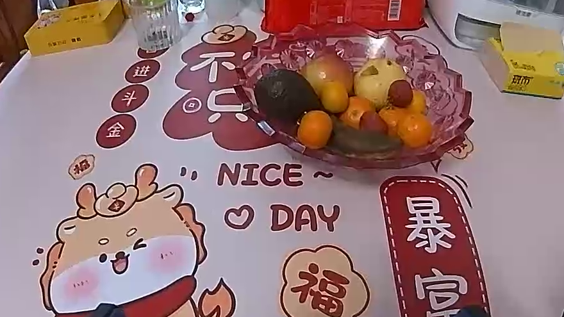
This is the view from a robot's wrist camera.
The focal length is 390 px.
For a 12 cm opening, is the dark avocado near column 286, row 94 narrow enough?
yes
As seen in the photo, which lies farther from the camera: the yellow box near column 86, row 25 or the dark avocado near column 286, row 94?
The yellow box, by depth.
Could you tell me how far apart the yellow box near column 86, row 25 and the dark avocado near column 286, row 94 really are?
About 44.8 cm apart.
